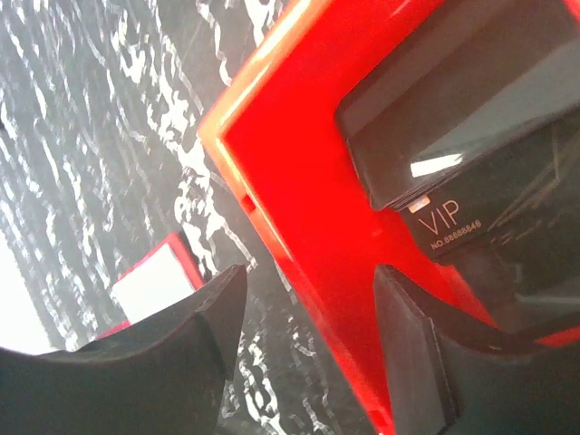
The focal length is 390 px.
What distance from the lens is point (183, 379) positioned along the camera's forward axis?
0.079 meters

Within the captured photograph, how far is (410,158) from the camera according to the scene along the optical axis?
0.496 ft

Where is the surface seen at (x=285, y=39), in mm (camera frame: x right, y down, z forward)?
(-1, -54, 120)

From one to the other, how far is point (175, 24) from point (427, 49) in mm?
181

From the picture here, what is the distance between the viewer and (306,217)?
0.150 m

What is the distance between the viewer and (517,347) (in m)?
0.064

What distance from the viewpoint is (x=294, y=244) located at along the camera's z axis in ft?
0.467

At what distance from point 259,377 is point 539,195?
0.835 feet

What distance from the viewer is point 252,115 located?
0.463 ft

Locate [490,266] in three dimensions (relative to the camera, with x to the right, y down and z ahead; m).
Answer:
(0.089, 0.022, 0.168)

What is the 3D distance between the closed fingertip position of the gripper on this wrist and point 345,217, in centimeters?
2.8

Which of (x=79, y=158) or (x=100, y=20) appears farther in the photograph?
(x=79, y=158)

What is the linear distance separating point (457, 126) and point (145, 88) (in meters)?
0.240

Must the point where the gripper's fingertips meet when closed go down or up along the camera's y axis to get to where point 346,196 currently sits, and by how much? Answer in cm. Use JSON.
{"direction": "up", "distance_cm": 3.0}

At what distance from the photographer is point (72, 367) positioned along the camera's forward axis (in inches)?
1.76

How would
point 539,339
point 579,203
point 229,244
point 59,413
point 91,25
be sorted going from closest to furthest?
point 59,413
point 579,203
point 539,339
point 229,244
point 91,25

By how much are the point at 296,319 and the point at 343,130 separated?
0.486 feet

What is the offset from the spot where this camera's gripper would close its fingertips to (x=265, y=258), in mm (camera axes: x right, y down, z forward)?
(-24, 8, 122)

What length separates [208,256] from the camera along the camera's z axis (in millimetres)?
312

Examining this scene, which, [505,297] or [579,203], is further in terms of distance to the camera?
[505,297]

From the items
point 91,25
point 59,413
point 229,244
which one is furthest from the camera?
point 91,25

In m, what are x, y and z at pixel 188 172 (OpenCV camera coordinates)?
(-0.075, -0.033, 0.296)

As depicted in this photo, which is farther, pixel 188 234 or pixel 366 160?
pixel 188 234

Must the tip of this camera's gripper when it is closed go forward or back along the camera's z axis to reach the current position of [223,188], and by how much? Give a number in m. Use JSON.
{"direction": "forward", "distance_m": 0.126}

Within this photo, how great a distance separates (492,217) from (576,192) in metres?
0.032

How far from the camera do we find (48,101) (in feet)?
1.356

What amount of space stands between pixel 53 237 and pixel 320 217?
1.645 ft
